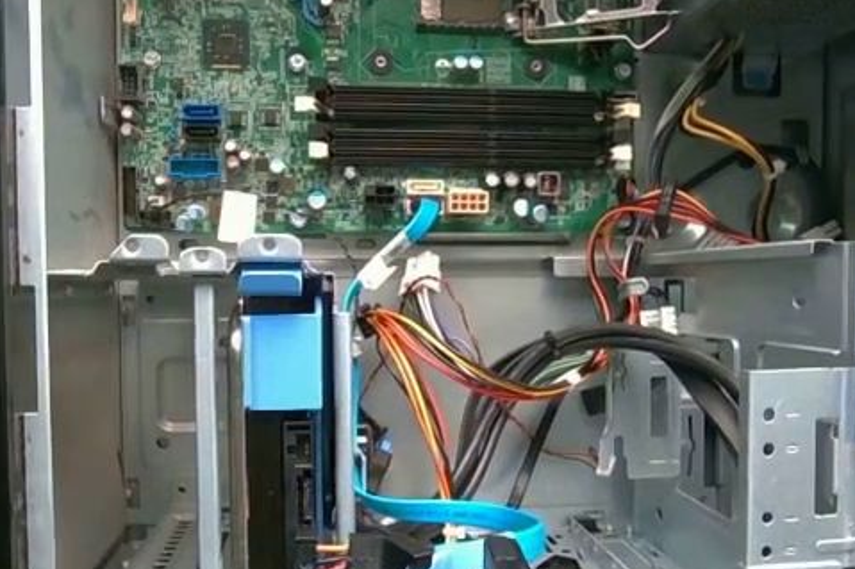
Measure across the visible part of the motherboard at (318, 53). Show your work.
Actual size ≈ 24.9 cm
Edge pixels: (120, 53), (634, 53)
Size in pixels = 634 - 120 = 514 px
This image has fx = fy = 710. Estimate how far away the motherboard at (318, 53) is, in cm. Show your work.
Distance = focal length * actual size / size in pixels = 710 * 24.9 / 514 = 34.4 cm
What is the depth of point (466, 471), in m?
0.294
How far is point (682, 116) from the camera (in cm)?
33.4
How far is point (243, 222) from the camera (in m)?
0.283
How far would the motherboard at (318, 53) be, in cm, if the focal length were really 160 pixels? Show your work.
Distance = focal length * actual size / size in pixels = 160 * 24.9 / 514 = 7.8 cm
